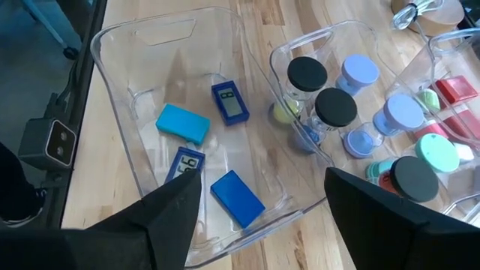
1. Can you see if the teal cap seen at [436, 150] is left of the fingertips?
no
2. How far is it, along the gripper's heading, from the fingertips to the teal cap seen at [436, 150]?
0.139 meters along the approach axis.
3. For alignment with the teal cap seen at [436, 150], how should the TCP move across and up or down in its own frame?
You'd move 0.193 meters to the right and 0.049 meters down.
